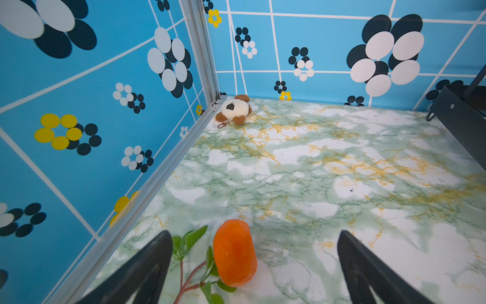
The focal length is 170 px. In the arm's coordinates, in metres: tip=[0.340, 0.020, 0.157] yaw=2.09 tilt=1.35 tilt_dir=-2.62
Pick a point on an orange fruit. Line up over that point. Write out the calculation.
Orange fruit: pixel (233, 252)
Spot straight below the gripper: (258, 302)
Error right in the image ≈ -0.023 m
Error up in the image ≈ 0.028 m
Image right, in the arm's axes = (cos(yaw), sin(yaw)) = (cos(2.09), sin(2.09)) = (-0.496, 0.868)
Image up, in the arm's axes = (-sin(yaw), cos(yaw)) = (-0.868, -0.496)
Move = error right × image right + error up × image up = -0.023 × (-0.496, 0.868) + 0.028 × (-0.868, -0.496) = (-0.013, -0.034) m
New position = tip + move = (0.340, 0.020) + (-0.013, -0.034) = (0.327, -0.014) m
Distance to move = √((-0.013)² + (-0.034)²) = 0.036 m
Lined up to begin with (within 0.02 m)? 0.036 ≥ 0.02, so no
